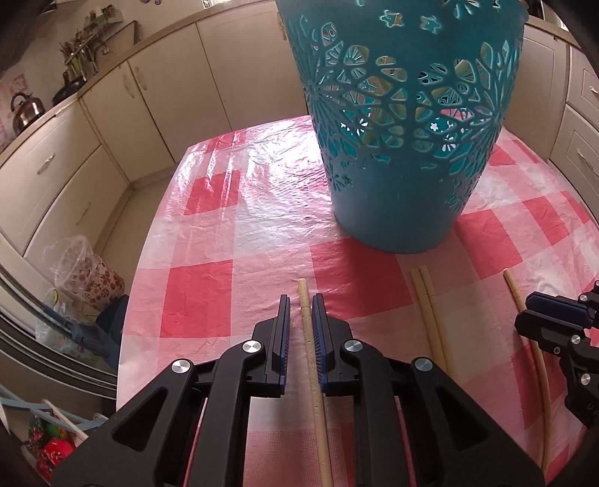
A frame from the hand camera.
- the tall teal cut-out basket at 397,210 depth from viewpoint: 110 millimeters
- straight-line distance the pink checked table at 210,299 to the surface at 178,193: 135 millimeters
